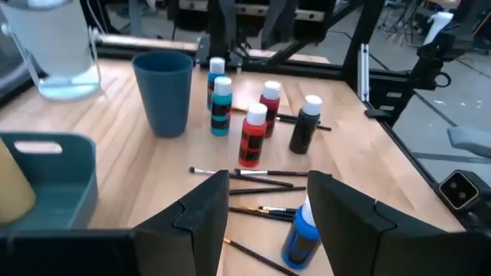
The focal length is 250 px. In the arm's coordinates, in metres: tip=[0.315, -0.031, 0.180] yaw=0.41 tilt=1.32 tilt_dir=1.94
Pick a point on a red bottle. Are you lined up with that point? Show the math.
Red bottle: at (252, 137)
Where the gripper would land if lowered straight down: below the picture
Gap right in the picture ≈ 0.010 m
Gap up in the picture ≈ 0.206 m
Picture right, in the arm's axes = (cos(yaw), sin(yaw)) = (cos(0.41), sin(0.41)) = (0.917, 0.399)
Picture up, in the arm's axes = (-sin(yaw), cos(yaw)) = (-0.399, 0.917)
Move = gap right · picture right + gap up · picture up = 0.010 · (0.917, 0.399) + 0.206 · (-0.399, 0.917) = (-0.073, 0.193) m
Target = tip + move = (0.315, -0.031) + (-0.073, 0.193) = (0.242, 0.162) m
Distance to move = √((-0.073)² + 0.193²) = 0.206 m
Lined up (within 0.02 m)? 0.206 ≥ 0.02, so no
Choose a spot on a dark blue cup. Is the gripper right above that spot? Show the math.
Dark blue cup: at (163, 91)
Where the gripper would land if lowered straight down: below the picture
Gap right in the picture ≈ -0.119 m
Gap up in the picture ≈ 0.244 m
Picture right, in the arm's axes = (cos(yaw), sin(yaw)) = (cos(0.41), sin(0.41)) = (0.917, 0.399)
Picture up, in the arm's axes = (-sin(yaw), cos(yaw)) = (-0.399, 0.917)
Move = gap right · picture right + gap up · picture up = -0.119 · (0.917, 0.399) + 0.244 · (-0.399, 0.917) = (-0.206, 0.176) m
Target = tip + move = (0.315, -0.031) + (-0.206, 0.176) = (0.109, 0.145) m
Distance to move = √((-0.206)² + 0.176²) = 0.271 m
Lined up (within 0.02 m)? 0.271 ≥ 0.02, so no
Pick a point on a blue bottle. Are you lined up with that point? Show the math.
Blue bottle: at (301, 229)
Where the gripper would land if lowered straight down: below the picture
Gap right in the picture ≈ 0.054 m
Gap up in the picture ≈ 0.062 m
Picture right, in the arm's axes = (cos(yaw), sin(yaw)) = (cos(0.41), sin(0.41)) = (0.917, 0.399)
Picture up, in the arm's axes = (-sin(yaw), cos(yaw)) = (-0.399, 0.917)
Move = gap right · picture right + gap up · picture up = 0.054 · (0.917, 0.399) + 0.062 · (-0.399, 0.917) = (0.025, 0.078) m
Target = tip + move = (0.315, -0.031) + (0.025, 0.078) = (0.340, 0.047) m
Distance to move = √(0.025² + 0.078²) = 0.082 m
Lined up (within 0.02 m)? 0.082 ≥ 0.02, so no
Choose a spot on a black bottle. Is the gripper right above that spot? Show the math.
Black bottle: at (304, 125)
Where the gripper would land if lowered straight down: below the picture
Gap right in the picture ≈ 0.094 m
Gap up in the picture ≈ 0.251 m
Picture right, in the arm's axes = (cos(yaw), sin(yaw)) = (cos(0.41), sin(0.41)) = (0.917, 0.399)
Picture up, in the arm's axes = (-sin(yaw), cos(yaw)) = (-0.399, 0.917)
Move = gap right · picture right + gap up · picture up = 0.094 · (0.917, 0.399) + 0.251 · (-0.399, 0.917) = (-0.014, 0.268) m
Target = tip + move = (0.315, -0.031) + (-0.014, 0.268) = (0.301, 0.237) m
Distance to move = √((-0.014)² + 0.268²) = 0.268 m
Lined up (within 0.02 m)? 0.268 ≥ 0.02, so no
